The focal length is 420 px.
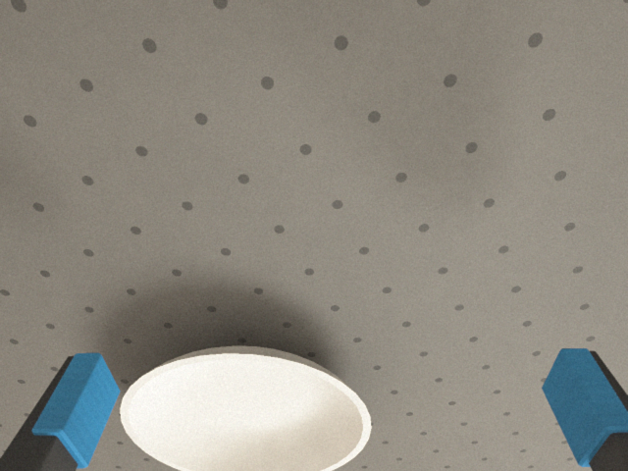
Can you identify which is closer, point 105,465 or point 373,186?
point 373,186

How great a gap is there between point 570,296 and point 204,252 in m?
0.120

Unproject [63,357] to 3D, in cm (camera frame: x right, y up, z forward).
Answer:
(-9.6, -4.7, 16.2)

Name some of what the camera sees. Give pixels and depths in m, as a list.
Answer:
- bowl (245,412): 0.177 m

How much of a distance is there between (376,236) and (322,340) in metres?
0.050

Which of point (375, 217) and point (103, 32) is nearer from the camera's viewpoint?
point (103, 32)

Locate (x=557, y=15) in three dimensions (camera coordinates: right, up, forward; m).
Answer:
(0.052, 0.047, 0.089)

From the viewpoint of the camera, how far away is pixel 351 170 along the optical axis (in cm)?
11.2

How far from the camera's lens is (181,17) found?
89 millimetres

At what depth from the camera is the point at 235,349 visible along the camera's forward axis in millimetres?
134

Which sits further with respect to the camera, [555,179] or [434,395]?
[434,395]

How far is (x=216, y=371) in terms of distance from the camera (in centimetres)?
16.0

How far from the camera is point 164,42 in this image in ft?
0.304

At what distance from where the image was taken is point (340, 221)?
122mm

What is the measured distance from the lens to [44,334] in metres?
0.153

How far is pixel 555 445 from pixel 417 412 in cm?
7.6

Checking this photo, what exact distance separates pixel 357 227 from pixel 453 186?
29 millimetres

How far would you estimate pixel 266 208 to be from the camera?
0.119 m
